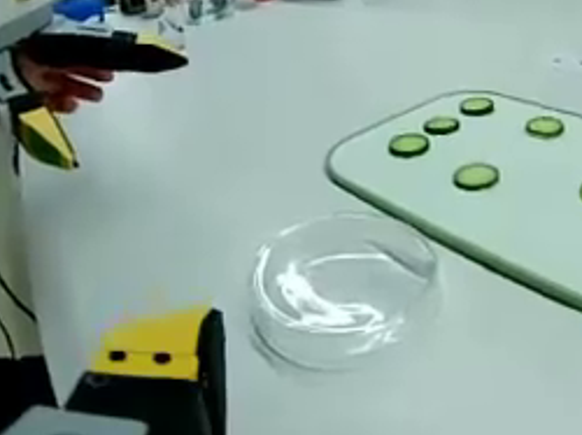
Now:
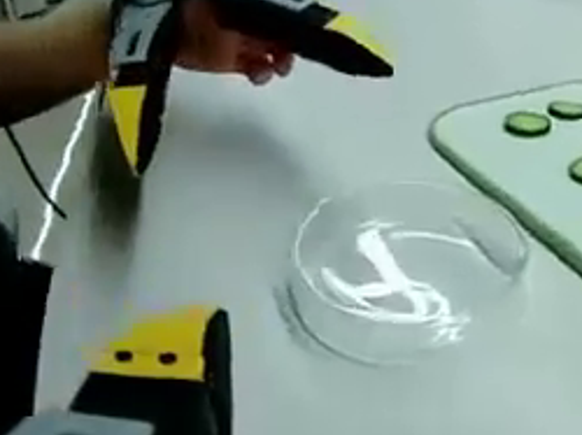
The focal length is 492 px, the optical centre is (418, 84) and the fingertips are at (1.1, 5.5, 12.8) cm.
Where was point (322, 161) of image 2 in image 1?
[229, 209]
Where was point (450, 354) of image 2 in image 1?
[390, 354]
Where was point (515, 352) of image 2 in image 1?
[445, 338]
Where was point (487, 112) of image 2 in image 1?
[372, 140]
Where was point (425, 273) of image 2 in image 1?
[356, 289]
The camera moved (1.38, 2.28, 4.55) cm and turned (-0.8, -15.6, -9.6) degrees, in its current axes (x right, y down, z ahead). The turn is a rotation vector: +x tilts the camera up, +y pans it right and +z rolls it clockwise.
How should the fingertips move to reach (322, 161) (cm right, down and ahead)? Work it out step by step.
Same point in image 1: (229, 209)
Lens distortion: too large to triangulate
Depth: about 31.4 cm
Right of the camera: about -6.3 cm
Down from the camera: about 5.0 cm
Offset = (right, down, depth) - fingertips = (-6.3, 5.0, 31.4) - (1.1, 5.5, 12.8) = (-7.4, -0.5, 18.6) cm
Between the fingers? no
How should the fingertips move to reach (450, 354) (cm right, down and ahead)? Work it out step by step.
Same point in image 1: (390, 354)
Lens distortion: too large to triangulate
Depth: about 16.9 cm
Right of the camera: about 1.2 cm
Down from the camera: about 10.4 cm
Offset = (right, down, depth) - fingertips = (1.2, 10.4, 16.9) - (1.1, 5.5, 12.8) = (0.1, 4.9, 4.1) cm
Between the fingers? no
